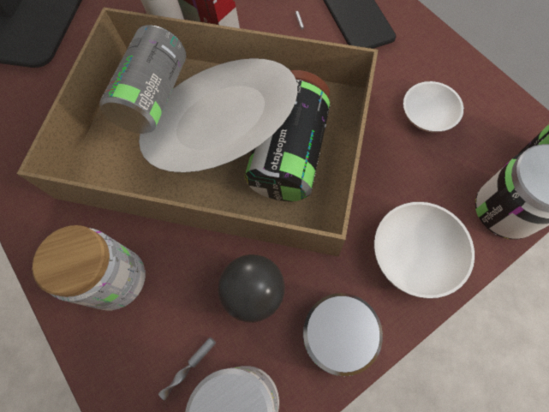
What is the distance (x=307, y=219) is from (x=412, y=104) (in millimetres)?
228

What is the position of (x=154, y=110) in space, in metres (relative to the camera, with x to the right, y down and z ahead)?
(-0.140, -0.113, 0.464)

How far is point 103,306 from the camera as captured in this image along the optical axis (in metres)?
0.44

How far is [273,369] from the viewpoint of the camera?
17.18 inches

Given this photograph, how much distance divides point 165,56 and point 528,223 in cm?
46.2

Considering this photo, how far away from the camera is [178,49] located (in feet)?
1.63

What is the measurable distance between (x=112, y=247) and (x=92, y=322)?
0.12m

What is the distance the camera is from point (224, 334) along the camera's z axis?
0.45 meters

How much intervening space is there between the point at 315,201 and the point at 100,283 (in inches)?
10.35

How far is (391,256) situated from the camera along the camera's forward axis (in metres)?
0.47

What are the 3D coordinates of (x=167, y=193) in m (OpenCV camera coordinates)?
(-0.140, -0.017, 0.520)

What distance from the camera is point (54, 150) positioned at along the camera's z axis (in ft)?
1.66

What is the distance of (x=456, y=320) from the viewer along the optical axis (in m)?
1.05

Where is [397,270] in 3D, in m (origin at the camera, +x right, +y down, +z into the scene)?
(0.149, 0.077, 0.462)

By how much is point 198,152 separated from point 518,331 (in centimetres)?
103.5

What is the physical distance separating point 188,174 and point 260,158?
0.428 feet

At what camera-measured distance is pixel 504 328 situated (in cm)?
103.9

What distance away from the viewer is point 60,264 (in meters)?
0.38
